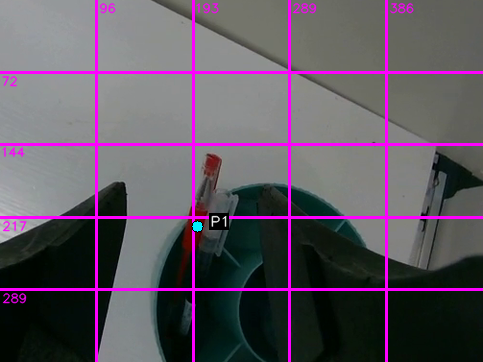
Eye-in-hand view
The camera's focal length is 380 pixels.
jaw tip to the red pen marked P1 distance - 7.8 centimetres
